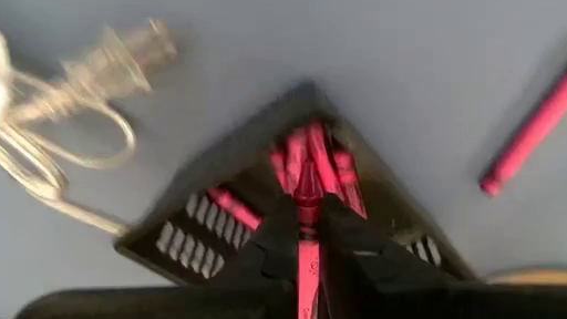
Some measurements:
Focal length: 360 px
point (387, 27) distance from viewpoint = 14.0 centimeters
greater camera distance (point (353, 263), point (554, 164)) = point (554, 164)
distance camera to point (4, 217) = 22.3 centimeters
camera proximity point (219, 40) vs point (411, 275) = point (411, 275)
sensor-to-point (528, 175) distance = 18.9 centimeters
straight-line distance point (387, 27) to point (353, 263) = 10.4 centimeters
